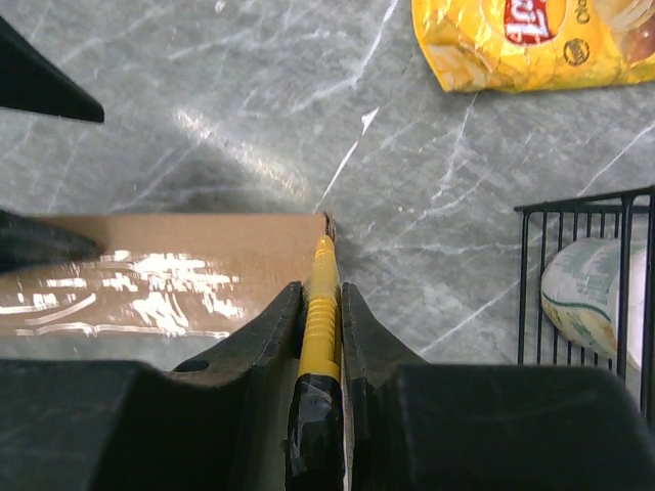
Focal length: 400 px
**Suppose a person claims the pale packet at [588, 292] is closer to the lens than the yellow utility knife at [320, 338]. Is that person right or wrong?
A) wrong
B) right**
A

**Towing the pale packet at [588, 292] and the yellow utility knife at [320, 338] away from the lens together, is the pale packet at [588, 292] the trailing one?
A) yes
B) no**
B

**From the camera's view, which of right or left makes the statement 'the pale packet at [588, 292] lies to the ___ of the yellow utility knife at [320, 338]' untrue?
A) right
B) left**
B

**After rotating the photo 90 degrees clockwise, is the yellow utility knife at [320, 338] higher or lower than the pale packet at [588, 292]?
A) lower
B) higher**
B

